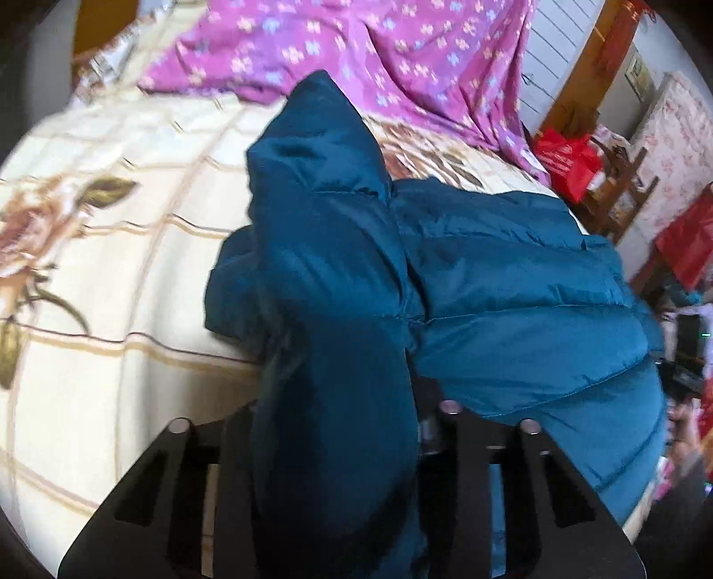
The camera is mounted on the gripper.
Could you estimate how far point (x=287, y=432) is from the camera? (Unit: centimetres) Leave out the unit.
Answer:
6.5
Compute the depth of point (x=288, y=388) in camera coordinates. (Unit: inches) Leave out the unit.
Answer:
2.9
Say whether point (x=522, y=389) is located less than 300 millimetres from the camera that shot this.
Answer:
Yep
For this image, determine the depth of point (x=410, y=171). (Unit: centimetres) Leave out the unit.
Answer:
34.8
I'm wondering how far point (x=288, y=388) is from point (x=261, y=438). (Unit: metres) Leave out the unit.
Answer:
0.017
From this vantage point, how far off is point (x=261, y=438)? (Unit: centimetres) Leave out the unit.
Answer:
6.5
